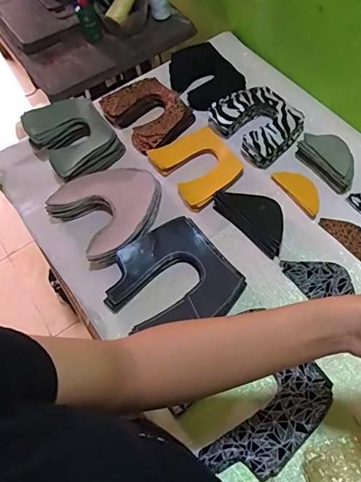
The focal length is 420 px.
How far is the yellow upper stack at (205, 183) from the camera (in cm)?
74.9
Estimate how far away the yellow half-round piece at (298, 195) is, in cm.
72.0
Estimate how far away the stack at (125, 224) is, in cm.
71.4
